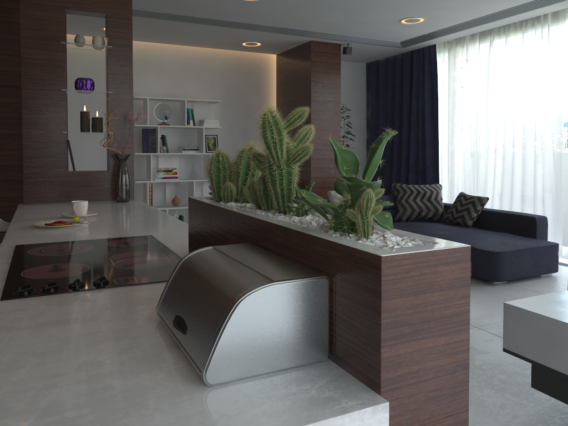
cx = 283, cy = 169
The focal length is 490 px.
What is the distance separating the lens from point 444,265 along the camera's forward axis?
76 cm

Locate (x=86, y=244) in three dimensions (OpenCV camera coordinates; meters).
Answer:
(-0.75, 0.28, 1.86)

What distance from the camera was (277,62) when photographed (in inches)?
284

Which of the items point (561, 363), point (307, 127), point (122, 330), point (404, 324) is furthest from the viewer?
point (561, 363)

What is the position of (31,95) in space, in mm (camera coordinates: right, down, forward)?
(-1707, -501, 3310)

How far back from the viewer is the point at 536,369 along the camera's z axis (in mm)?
2056

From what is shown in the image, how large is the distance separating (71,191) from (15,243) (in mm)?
1625

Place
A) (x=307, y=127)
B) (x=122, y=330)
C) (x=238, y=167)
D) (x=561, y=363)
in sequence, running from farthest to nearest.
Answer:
(x=561, y=363), (x=238, y=167), (x=307, y=127), (x=122, y=330)

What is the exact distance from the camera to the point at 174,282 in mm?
1006

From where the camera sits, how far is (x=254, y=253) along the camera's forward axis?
3.30 feet

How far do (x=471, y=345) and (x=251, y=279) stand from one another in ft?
8.06

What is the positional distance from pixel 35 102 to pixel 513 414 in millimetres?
3294

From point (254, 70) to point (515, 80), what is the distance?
3.50 metres

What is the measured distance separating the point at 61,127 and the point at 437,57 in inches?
196

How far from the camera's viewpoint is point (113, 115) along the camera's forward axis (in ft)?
11.6

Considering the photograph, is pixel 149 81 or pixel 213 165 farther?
pixel 149 81

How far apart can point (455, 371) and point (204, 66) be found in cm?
650

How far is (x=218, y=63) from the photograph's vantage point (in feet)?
22.9

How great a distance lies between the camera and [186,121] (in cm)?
647

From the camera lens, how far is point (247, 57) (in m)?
7.16

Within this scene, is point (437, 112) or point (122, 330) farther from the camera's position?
point (437, 112)

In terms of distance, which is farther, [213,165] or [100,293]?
[213,165]

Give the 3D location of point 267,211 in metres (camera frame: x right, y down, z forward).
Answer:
(-0.04, 0.11, 1.24)
